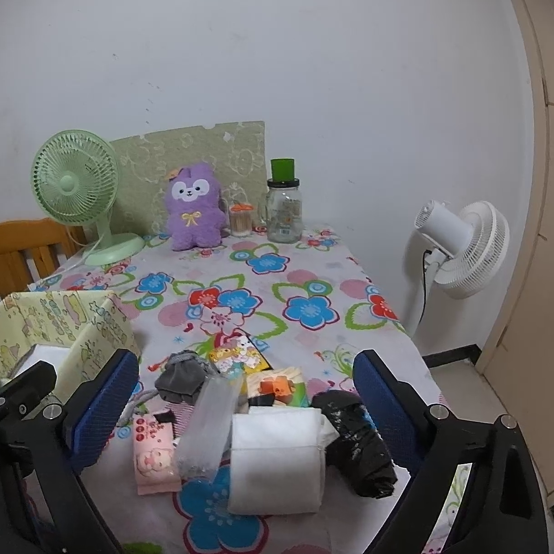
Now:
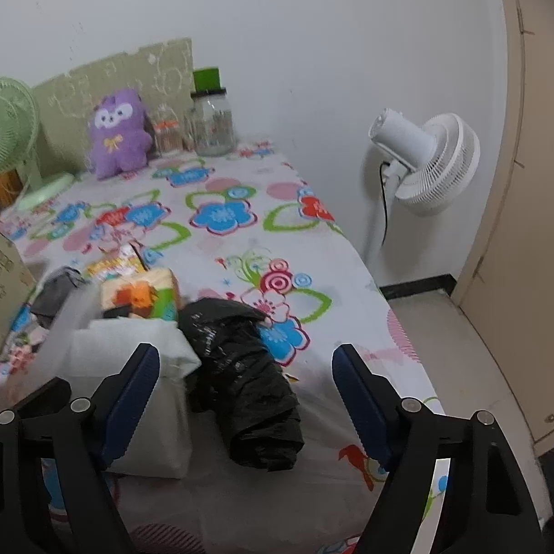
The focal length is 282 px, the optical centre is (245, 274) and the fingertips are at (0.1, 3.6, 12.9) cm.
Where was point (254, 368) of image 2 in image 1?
[366, 436]
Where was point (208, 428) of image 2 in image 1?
[332, 477]
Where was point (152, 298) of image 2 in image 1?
[291, 389]
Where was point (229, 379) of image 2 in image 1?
[351, 444]
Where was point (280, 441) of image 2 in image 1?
[388, 478]
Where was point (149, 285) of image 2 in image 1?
[287, 379]
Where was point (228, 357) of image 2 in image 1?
[350, 430]
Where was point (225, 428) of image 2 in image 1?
[353, 475]
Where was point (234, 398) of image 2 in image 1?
[357, 456]
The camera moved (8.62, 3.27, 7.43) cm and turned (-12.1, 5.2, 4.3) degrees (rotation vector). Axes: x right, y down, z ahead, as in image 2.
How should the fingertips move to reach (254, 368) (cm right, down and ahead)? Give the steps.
In image 1: (366, 436)
Lens distortion: too large to triangulate
Depth ≈ 14.6 cm
Right of the camera = (x − centre x) × depth / focal length = (254 − 245) × 14.6 / 282 = 0.5 cm
Down from the camera = (y − centre y) × depth / focal length = (368 − 274) × 14.6 / 282 = 4.9 cm
From the fingertips = (right, down, depth) − fingertips = (0.5, 4.9, 14.6) − (0.1, 3.6, 12.9) = (0.4, 1.3, 1.7) cm
Between the fingers? maybe
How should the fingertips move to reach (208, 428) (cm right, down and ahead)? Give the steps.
In image 1: (332, 477)
Lens distortion: too large to triangulate
Depth ≈ 14.7 cm
Right of the camera ≈ -2.2 cm
Down from the camera ≈ 9.0 cm
From the fingertips = (right, down, depth) − fingertips = (-2.2, 9.0, 14.7) − (0.1, 3.6, 12.9) = (-2.3, 5.4, 1.8) cm
Between the fingers? no
